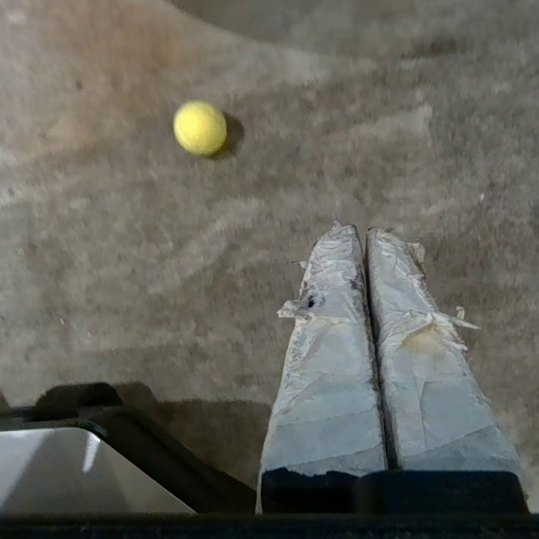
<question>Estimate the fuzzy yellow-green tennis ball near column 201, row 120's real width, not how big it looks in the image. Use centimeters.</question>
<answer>7cm</answer>
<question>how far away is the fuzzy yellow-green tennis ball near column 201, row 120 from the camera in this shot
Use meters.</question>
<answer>0.60m</answer>
